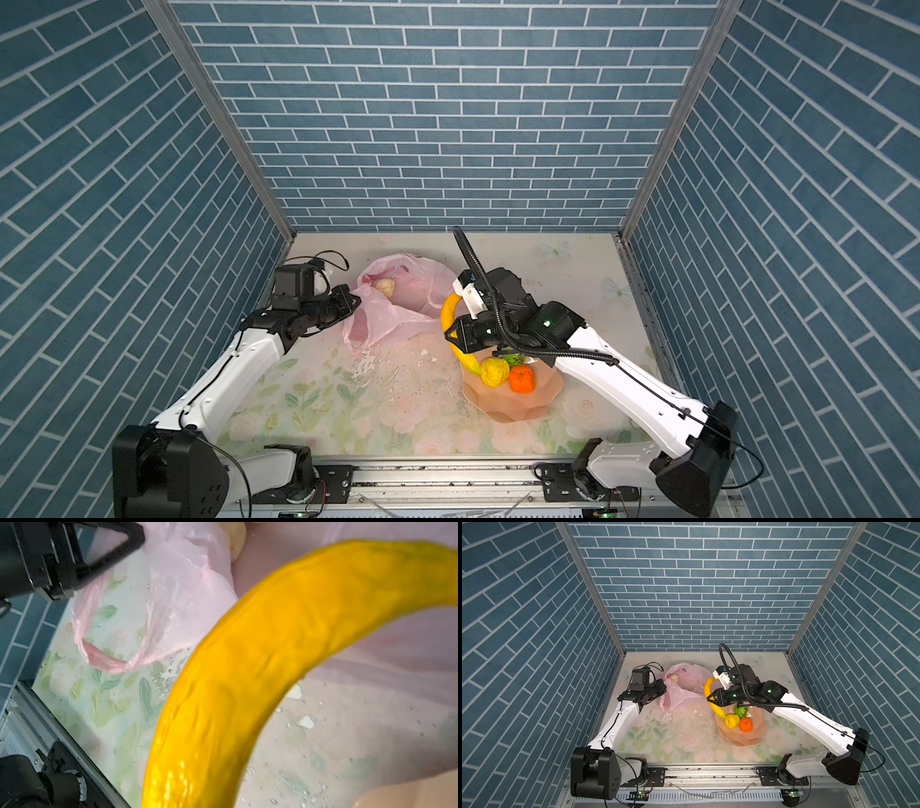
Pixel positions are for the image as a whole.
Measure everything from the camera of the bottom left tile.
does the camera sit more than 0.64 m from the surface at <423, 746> no
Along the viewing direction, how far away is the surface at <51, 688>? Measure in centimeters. about 53.3 cm
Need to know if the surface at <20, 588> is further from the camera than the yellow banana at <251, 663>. yes
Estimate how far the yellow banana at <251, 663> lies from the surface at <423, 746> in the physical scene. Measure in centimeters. about 29.0 cm
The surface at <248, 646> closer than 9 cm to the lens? yes
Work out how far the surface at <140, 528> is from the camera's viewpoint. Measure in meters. about 0.246 m
